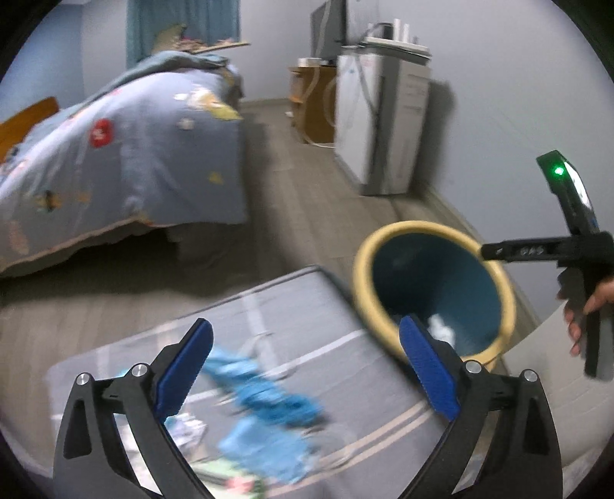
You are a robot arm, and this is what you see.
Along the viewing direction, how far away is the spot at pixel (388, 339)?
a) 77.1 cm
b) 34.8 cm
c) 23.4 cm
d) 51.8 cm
c
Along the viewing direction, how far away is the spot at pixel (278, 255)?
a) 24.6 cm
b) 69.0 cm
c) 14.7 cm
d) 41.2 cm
b
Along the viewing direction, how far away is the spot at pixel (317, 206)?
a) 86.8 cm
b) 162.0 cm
a
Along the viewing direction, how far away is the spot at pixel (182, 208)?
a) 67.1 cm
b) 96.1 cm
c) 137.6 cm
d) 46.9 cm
d
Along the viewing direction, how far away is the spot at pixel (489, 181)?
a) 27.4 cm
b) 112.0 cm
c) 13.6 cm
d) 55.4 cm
d
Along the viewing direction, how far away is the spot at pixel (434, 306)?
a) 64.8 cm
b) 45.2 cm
b
